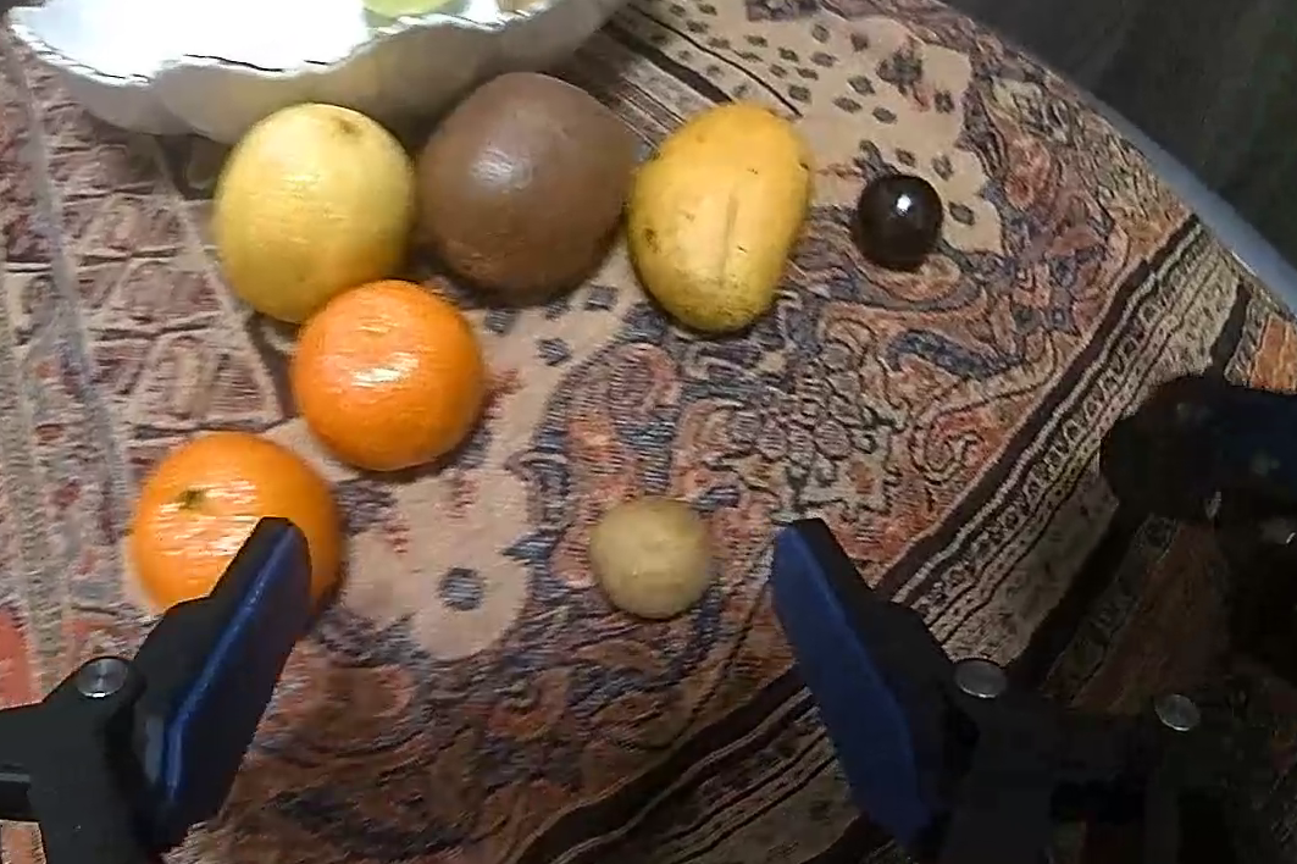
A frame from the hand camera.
Would the round brown fruit @ <526, 181> fit inside a box that only just holds the small brownish-yellow fruit @ <654, 555>? No.
Which way should the wrist shift in the image, right or left, to go from hovering above the yellow citrus to hovering above the yellow mango? Right.
In standard image pixel coordinates, would the check x(the round brown fruit @ <526, 181>) < x(the yellow citrus) pass? No.
If an opening were sized for the yellow mango but the dark round fruit @ <898, 220> needed to pass through, would it be too narrow or too wide? Too wide.
Which arrow key, right or left, moves a cursor on this image from the round brown fruit @ <526, 181> toward the dark round fruit @ <898, 220>? Right.
Would you be wrong to say the white scalloped bowl @ <148, 40> is in neither the centre nor the right of the picture? No.
